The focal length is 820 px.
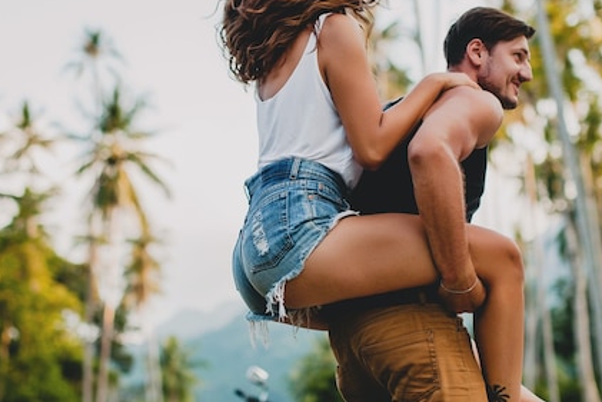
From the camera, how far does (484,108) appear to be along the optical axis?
1.75 metres

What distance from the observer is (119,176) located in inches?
1263

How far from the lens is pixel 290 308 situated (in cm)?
176

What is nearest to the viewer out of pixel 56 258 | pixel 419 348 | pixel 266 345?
pixel 419 348

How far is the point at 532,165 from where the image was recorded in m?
33.2

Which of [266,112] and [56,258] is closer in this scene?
[266,112]

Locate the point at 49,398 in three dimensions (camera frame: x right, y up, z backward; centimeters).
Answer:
(-919, -721, -2966)

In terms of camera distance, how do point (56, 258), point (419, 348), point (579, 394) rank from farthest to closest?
point (56, 258)
point (579, 394)
point (419, 348)

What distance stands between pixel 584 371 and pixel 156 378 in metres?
37.2

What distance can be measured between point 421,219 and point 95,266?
104ft

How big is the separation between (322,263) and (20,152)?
31.5m

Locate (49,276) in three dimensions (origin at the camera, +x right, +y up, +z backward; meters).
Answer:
(-11.63, -3.50, -37.52)

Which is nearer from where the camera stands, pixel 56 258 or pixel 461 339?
pixel 461 339

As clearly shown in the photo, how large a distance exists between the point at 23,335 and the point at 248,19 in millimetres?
33102

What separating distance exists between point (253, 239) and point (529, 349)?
1303 inches

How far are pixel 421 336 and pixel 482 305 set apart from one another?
0.16m

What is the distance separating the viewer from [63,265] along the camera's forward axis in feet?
142

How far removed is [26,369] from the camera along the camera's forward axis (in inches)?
1247

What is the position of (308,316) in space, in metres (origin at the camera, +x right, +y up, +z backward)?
(0.02, -0.26, -1.88)

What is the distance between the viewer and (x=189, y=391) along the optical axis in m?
62.1

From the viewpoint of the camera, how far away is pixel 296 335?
2.10m

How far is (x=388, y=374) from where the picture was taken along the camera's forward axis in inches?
68.1

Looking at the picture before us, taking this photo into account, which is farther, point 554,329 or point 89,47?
point 554,329
